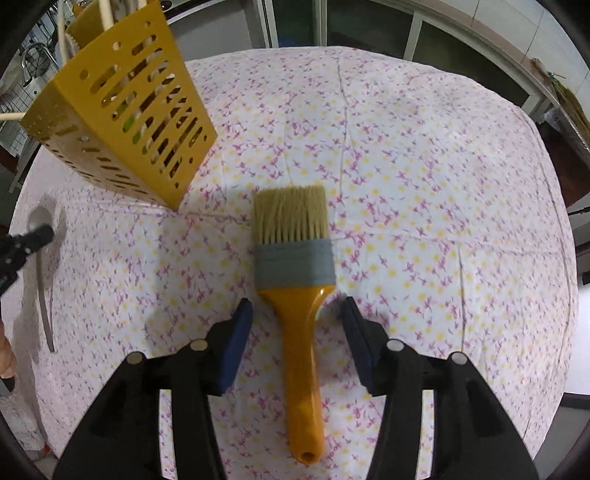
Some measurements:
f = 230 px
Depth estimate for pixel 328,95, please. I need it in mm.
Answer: 166
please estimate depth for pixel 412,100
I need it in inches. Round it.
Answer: 6
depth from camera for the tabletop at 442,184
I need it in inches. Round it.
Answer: 5
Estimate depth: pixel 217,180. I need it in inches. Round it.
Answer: 6
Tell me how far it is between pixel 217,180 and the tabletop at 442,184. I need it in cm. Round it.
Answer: 16
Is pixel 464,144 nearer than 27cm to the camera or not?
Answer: yes
